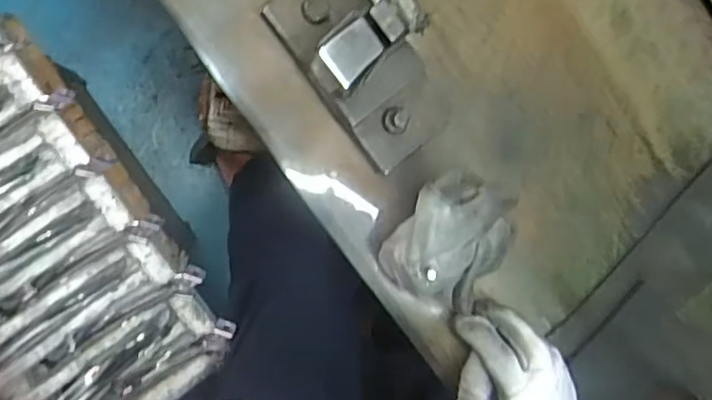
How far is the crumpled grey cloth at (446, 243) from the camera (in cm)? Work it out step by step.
Endpoints: (484, 179), (410, 295)
True span ≈ 8.8 cm
Span in pixels = √((484 − 410)² + (295 − 179)²) = 138 px
Focal length ≈ 630 px
Distance = focal length × true span / span in pixels = 630 × 8.8 / 138 = 40.2 cm
